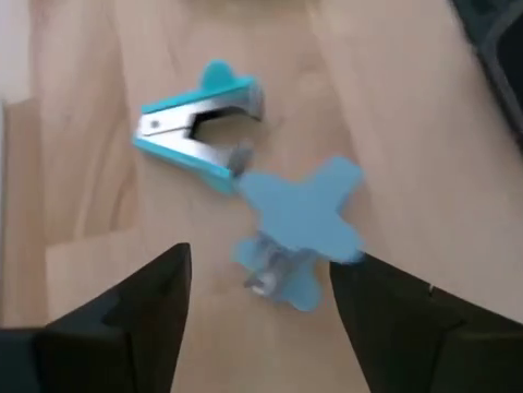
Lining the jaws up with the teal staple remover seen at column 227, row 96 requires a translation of 0.012 metres to the left and 0.046 metres up.
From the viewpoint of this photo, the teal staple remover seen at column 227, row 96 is 0.139 metres away.
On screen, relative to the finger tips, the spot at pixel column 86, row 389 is lower.
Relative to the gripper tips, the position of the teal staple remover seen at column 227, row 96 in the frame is higher.
